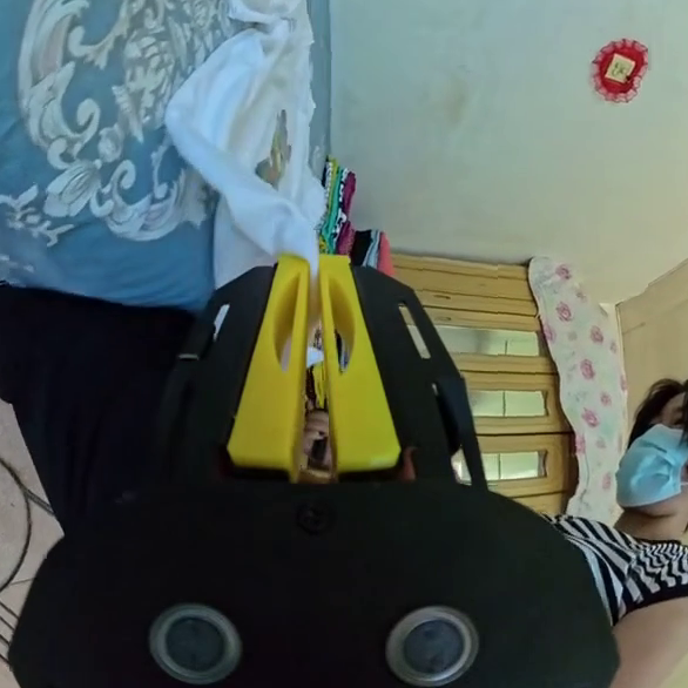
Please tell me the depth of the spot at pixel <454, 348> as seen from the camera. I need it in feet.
6.8 ft
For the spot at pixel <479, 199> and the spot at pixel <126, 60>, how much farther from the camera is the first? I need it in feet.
4.8 ft
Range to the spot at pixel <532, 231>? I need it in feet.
5.9 ft
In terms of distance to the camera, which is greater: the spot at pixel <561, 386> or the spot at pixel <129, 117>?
the spot at pixel <561, 386>
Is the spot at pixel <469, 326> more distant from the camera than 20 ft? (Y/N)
N
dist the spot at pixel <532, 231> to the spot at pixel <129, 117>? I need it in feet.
7.2 ft
